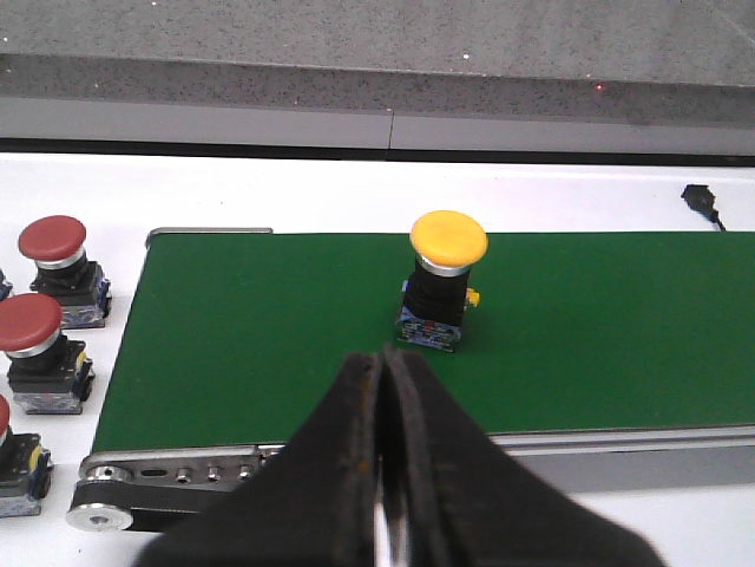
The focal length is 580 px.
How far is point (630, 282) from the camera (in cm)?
37.2
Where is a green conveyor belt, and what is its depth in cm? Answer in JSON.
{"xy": [615, 330], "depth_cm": 34.3}
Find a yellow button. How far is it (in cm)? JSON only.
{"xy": [446, 236], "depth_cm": 28.4}
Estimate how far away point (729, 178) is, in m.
0.590
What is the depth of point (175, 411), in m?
0.286
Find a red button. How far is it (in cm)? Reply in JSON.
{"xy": [51, 239], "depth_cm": 35.4}
